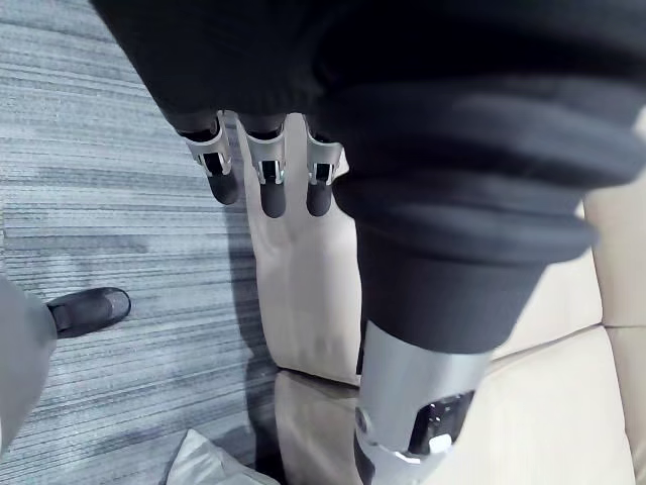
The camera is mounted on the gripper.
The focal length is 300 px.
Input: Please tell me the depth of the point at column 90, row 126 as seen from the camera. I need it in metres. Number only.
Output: 0.520
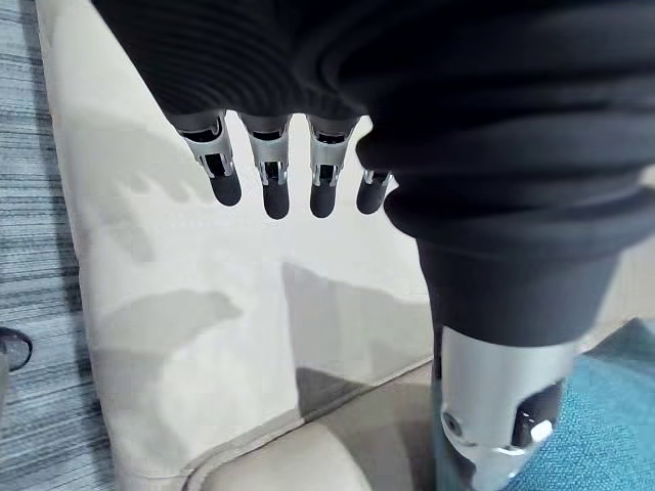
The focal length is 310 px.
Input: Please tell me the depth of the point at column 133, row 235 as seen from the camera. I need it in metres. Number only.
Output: 0.198
